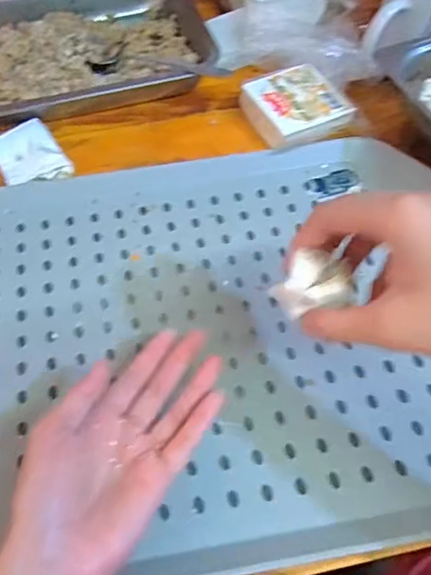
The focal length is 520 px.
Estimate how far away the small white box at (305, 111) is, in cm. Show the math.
Edge pixels: (252, 127), (342, 92)
Real size ~ 9.2 cm
Apparent size = sqrt((342 - 252)**2 + (127 - 92)**2) = 97 px
Distance = focal length * real size / apparent size = 520 * 9.2 / 97 = 49.3 cm
